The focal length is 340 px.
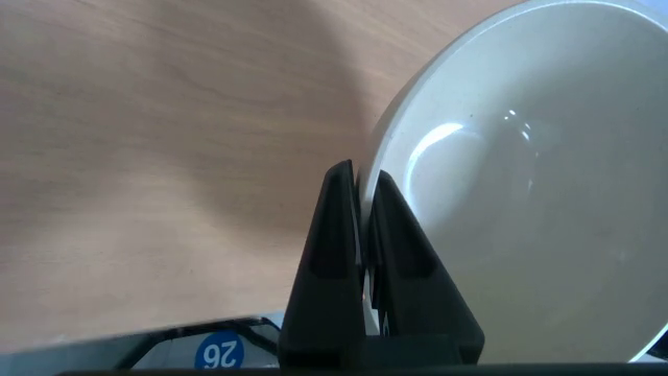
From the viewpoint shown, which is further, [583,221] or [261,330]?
[261,330]

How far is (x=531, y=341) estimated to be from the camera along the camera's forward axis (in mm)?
151

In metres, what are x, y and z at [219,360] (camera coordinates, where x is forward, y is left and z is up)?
(0.653, 0.217, -0.324)

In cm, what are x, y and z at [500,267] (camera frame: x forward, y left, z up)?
(16.6, -8.3, -3.7)

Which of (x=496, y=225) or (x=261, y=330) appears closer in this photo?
(x=496, y=225)

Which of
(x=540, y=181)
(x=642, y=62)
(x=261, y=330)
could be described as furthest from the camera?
(x=261, y=330)

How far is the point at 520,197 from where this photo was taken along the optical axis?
0.166 m

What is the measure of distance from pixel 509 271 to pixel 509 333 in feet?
0.095

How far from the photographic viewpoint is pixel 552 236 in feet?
0.530

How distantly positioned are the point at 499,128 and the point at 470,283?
7.5 centimetres

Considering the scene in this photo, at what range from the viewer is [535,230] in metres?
0.164

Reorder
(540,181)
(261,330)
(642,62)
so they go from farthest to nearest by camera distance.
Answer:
(261,330) > (540,181) > (642,62)

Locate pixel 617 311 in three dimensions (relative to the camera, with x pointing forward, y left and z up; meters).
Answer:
(0.143, -0.122, -0.051)

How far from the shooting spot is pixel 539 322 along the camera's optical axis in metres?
0.154

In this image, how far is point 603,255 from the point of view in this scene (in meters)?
0.152

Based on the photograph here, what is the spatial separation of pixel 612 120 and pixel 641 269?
0.214 ft

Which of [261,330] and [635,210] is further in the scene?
[261,330]

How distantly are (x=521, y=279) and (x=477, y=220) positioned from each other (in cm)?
3.4

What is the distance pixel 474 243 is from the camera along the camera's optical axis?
0.170m

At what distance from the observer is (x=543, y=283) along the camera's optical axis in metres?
0.159

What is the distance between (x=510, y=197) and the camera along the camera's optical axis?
0.550 ft

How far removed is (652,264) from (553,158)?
2.30 inches

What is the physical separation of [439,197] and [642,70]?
0.089 metres
